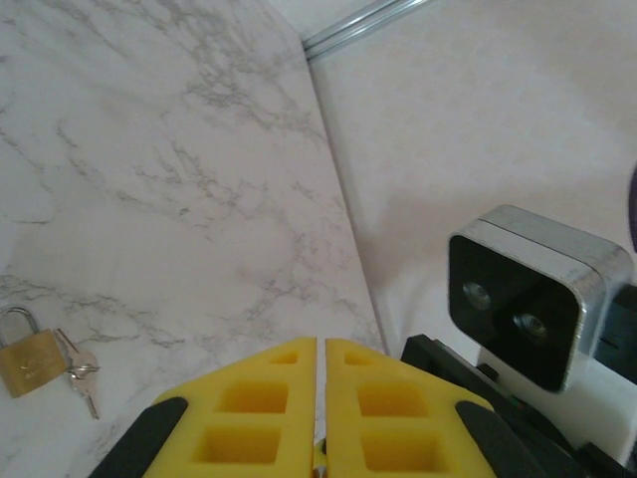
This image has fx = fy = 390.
- distance from camera to the small key at (85, 380): 8.5 inches.
- the brass padlock at (30, 359) distance from lens: 7.3 inches.
- relative depth the spot at pixel (438, 73) wrt the spot at pixel (295, 138): 4.5 inches.
- closer one (the spot at pixel (187, 388), the spot at pixel (294, 39)): The spot at pixel (187, 388).
- range to the spot at pixel (260, 300): 15.3 inches.
